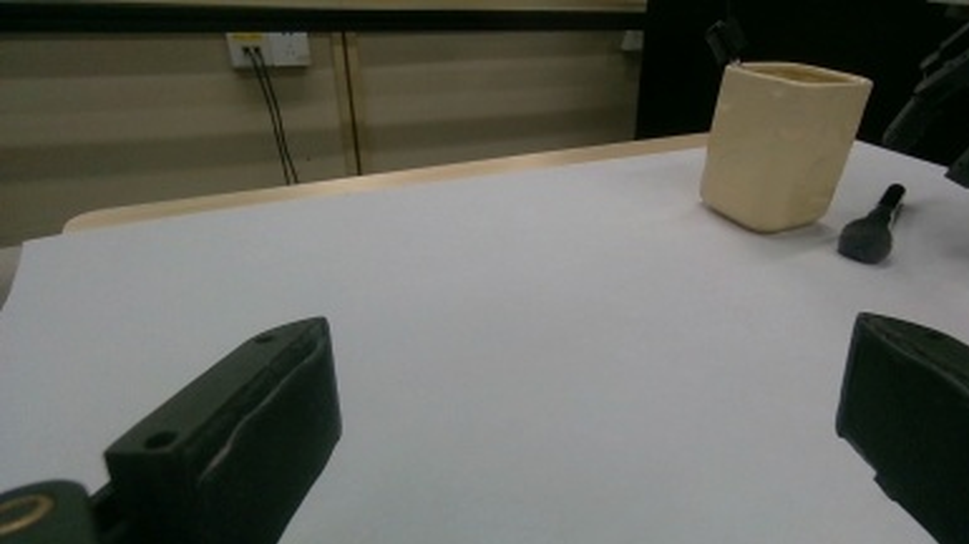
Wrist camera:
Input: If you stretched a string from the brush at (872,230) straight to the cream cup at (784,144), how long would it be in millimeters? No need to be exact. Say it as you would aloud.
Output: eighty-six millimetres
Input: how wide the cream cup at (784,144) is in millimeters? No need to be exact. Say it as you would aloud.
Output: ninety-eight millimetres
